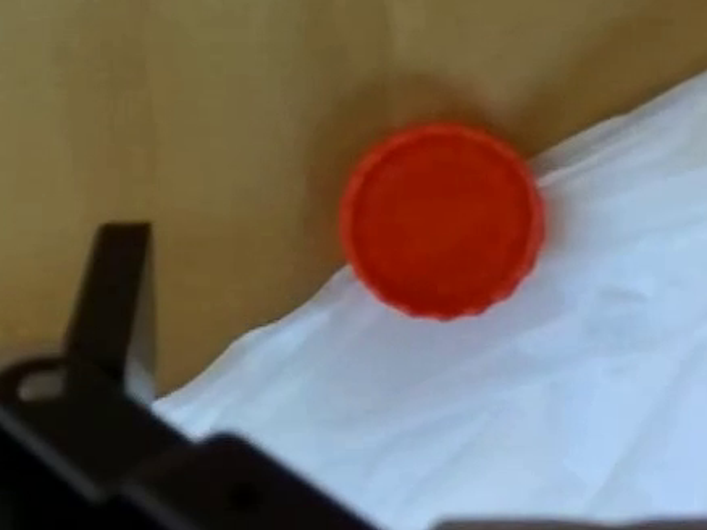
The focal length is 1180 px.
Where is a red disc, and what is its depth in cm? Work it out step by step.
Location: (444, 218)
Opposite edges: (339, 220), (546, 220)
Size in pixels = 546 − 339 = 207 px
Physical size ≈ 3.2 cm
Depth = focal length × physical size ÷ size in pixels = 1180 × 3.2 ÷ 207 = 18.2 cm
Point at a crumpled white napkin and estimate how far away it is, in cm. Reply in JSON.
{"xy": [670, 380], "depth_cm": 20.6}
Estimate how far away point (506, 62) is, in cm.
18.6
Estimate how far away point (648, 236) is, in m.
0.195
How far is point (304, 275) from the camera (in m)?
0.198
